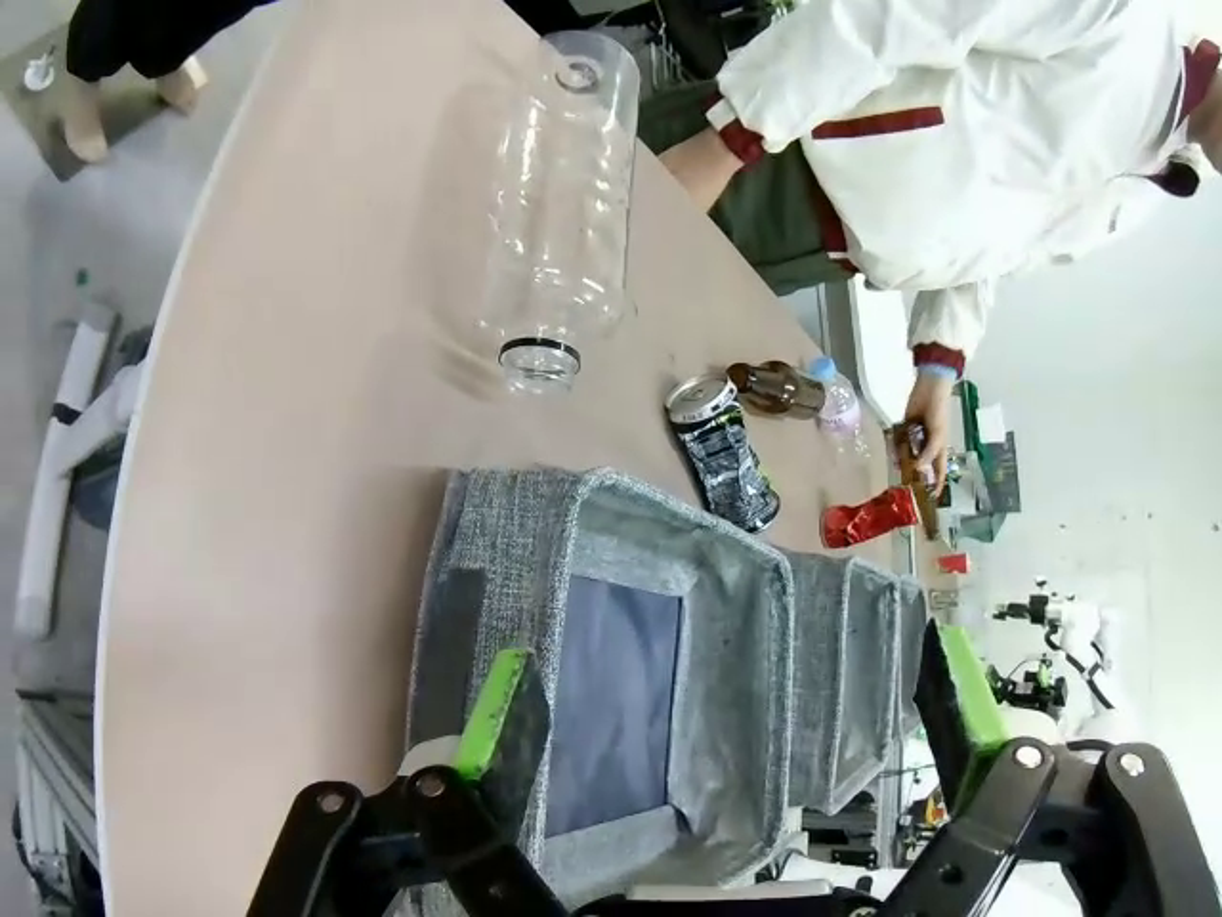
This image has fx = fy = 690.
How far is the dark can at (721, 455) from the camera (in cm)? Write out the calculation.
Physical size ≈ 4.7 cm
Endpoints: (694, 467), (749, 445)
Size in the image = √((749 - 694)² + (467 - 445)²) = 59 px
Depth = focal length · physical size / size in the image = 690 · 4.7 / 59 = 55.0 cm
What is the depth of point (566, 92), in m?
0.36
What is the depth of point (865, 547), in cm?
101.5
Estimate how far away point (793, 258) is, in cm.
81.1
